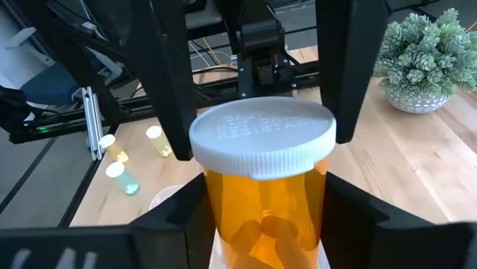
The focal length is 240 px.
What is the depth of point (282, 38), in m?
0.439
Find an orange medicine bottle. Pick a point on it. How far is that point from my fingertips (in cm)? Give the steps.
Where the fingertips would meet: pixel (267, 175), depth ≈ 10.9 cm
Orange medicine bottle: pixel (262, 138), depth ≈ 6.8 cm
Forward = object depth - fingertip depth = 6.8 - 10.9 = -4.1 cm
Right of the fingertips ≈ -0.5 cm
Down from the fingertips ≈ -1.7 cm
Straight-line distance = sqrt(forward^2 + right^2 + down^2) = sqrt((-4.1)^2 + (-0.5)^2 + (-1.7)^2) = 4.5 cm
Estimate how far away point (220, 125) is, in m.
0.079
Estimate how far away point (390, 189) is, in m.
0.323
